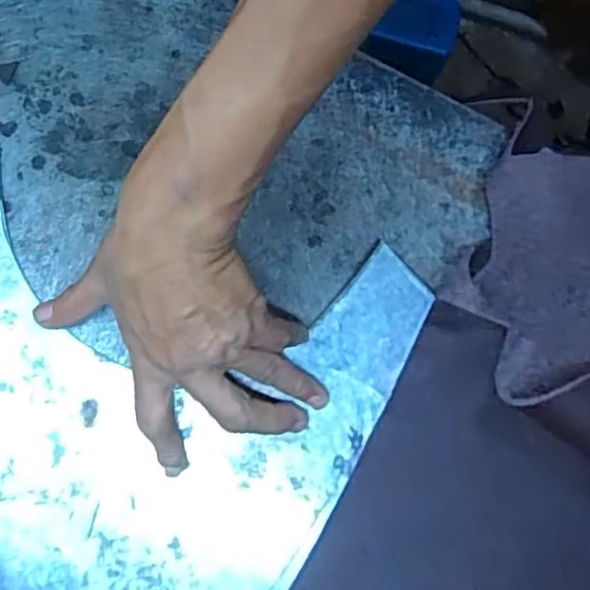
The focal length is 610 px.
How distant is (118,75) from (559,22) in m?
1.392

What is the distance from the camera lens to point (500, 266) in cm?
41.0

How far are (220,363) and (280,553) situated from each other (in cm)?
11.7

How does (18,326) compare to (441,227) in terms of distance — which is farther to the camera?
(441,227)

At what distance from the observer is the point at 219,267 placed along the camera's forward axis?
0.296 m

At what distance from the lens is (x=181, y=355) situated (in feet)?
1.039

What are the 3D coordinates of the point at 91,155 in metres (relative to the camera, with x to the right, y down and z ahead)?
(-0.137, -0.092, 0.384)

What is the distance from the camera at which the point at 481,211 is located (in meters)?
0.417

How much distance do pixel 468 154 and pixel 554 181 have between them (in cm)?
5.1

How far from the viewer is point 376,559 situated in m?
0.404

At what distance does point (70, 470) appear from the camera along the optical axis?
1.175 ft

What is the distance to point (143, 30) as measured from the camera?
1.301 ft

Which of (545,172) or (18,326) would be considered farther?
(545,172)

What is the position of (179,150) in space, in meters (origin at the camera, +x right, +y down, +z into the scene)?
(-0.052, -0.065, 0.263)

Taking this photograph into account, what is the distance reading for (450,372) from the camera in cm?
41.2

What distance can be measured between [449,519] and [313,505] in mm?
78

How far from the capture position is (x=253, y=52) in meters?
0.249

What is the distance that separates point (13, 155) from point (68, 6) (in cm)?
12.0

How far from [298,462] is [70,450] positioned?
0.129 meters

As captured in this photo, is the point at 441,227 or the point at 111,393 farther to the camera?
the point at 441,227

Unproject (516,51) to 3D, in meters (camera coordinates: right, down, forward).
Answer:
(0.525, -0.597, 1.510)
